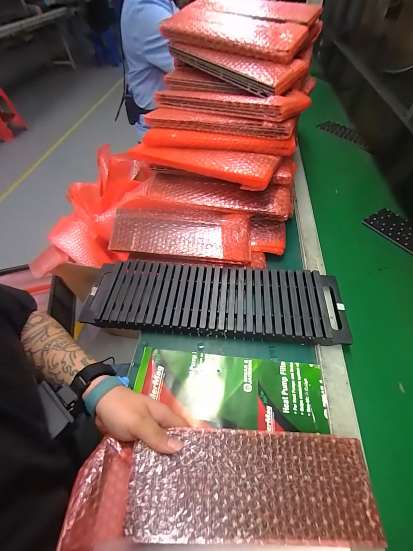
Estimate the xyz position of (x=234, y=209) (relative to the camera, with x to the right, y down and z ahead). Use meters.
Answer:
(0.054, -0.131, 0.473)

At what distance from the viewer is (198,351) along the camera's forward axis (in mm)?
402

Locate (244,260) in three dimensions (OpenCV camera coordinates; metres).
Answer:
(0.073, -0.029, 0.464)

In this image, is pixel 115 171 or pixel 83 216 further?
pixel 115 171

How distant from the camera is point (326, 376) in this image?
0.368m

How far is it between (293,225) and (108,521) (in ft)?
1.885

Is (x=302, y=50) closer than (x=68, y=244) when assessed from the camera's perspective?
Yes

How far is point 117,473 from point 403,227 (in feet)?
2.389

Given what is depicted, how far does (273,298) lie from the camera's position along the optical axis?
430 millimetres

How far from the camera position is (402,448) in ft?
1.534

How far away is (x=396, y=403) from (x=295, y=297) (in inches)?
13.79

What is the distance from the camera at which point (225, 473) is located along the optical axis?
0.894 ft

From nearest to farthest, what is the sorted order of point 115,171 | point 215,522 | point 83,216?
point 215,522 → point 83,216 → point 115,171

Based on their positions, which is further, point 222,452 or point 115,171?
point 115,171

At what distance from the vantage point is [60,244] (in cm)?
77.3

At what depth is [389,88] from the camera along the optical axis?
3.484ft

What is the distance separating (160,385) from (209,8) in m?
0.808

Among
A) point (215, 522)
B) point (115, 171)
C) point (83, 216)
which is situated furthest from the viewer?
point (115, 171)

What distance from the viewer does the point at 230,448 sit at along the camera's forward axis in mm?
285

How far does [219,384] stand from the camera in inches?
14.50

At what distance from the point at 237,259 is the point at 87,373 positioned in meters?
0.310

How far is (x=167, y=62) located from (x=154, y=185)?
772mm

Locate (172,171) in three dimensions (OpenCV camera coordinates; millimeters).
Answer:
(-71, -217, 497)
